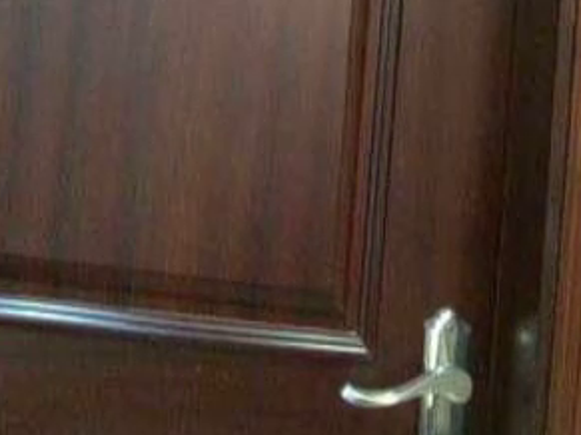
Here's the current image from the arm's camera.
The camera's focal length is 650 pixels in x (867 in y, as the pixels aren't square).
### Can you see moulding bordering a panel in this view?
Yes, it is visible

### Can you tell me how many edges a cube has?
Twelve edges

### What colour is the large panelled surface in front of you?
Dark reddish brown

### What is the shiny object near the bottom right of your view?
It is a metal lever door handle on a backplate.

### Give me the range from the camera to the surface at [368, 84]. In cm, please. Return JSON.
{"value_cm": 59.6}

